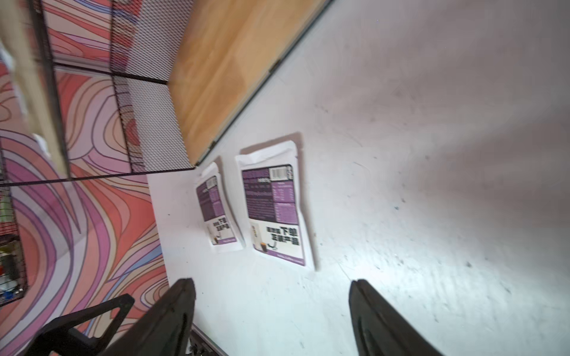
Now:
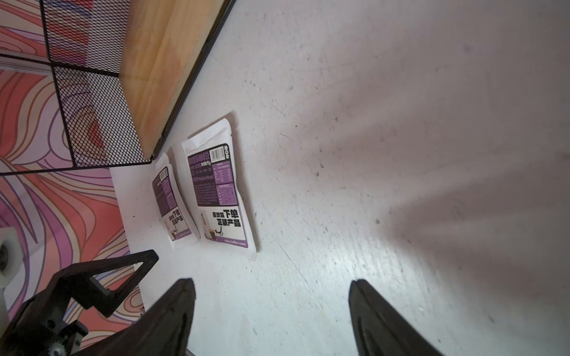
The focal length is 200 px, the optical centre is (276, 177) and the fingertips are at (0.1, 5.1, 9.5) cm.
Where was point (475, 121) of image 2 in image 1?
out of view
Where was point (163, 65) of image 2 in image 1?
[222, 81]
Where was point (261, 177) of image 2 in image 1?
[325, 200]
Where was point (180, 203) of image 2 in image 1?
[227, 211]
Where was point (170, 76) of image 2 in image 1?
[229, 92]
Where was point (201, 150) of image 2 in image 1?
[259, 167]
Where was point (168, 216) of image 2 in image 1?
[213, 222]
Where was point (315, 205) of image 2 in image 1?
[390, 237]
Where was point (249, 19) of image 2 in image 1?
[326, 46]
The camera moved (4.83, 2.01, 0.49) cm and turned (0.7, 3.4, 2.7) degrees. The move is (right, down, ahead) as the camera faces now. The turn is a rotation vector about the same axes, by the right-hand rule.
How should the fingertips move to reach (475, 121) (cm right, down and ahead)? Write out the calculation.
Same point in image 1: out of view, so can't triangulate
Depth ~ 8.6 cm
Right of the camera = (x - centre x) * depth / focal length = (475 - 276) * 8.6 / 200 = 8.6 cm
Down from the camera = (y - centre y) * depth / focal length = (121 - 177) * 8.6 / 200 = -2.4 cm
From the fingertips = (right, down, depth) - fingertips = (8.6, -2.4, 8.6) - (0.1, 5.1, 9.5) = (8.5, -7.5, -0.9) cm
Would the fingertips close on that exact spot? no
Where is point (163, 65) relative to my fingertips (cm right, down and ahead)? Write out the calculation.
Same point in image 1: (222, 81)
Lens distortion: small
With the camera's turn undone = (222, 81) rotated by (-0.7, -3.4, -2.7) degrees = (205, 85)
Disparity in x = 205 - 163 = 42 px
Pixels from centre = 205 - 276 = -71 px
Depth = (focal length * move right - pixels from centre * move ahead) / disparity = (200 * 4.83 - (-71) * 0.49) / 42 = (966 - (-34.79)) / 42 = 1000.79 / 42 = 23.8 cm
Right of the camera ~ -13.5 cm
Down from the camera ~ -12.5 cm
From the fingertips = (right, down, depth) - fingertips = (-13.5, -12.5, 23.8) - (0.1, 5.1, 9.5) = (-13.6, -17.6, 14.3) cm
Would the fingertips close on that exact spot? no
